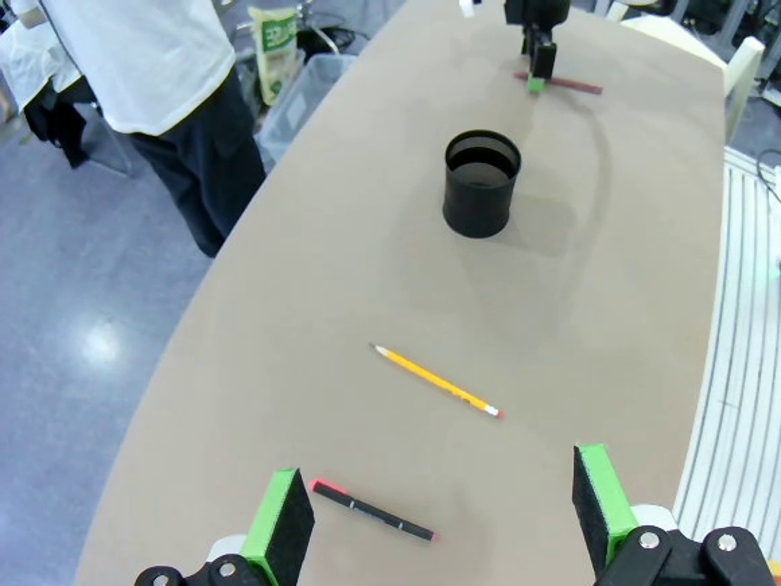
40 millimeters of clearance, enough for the pen holder at (482, 160)? Answer yes or no.
no
How far from the camera would you say the black pen at (327, 491) is? In millimetres, please.
around 464 millimeters
How long is it, the pen holder at (482, 160)? In millimetres, please.
around 125 millimeters
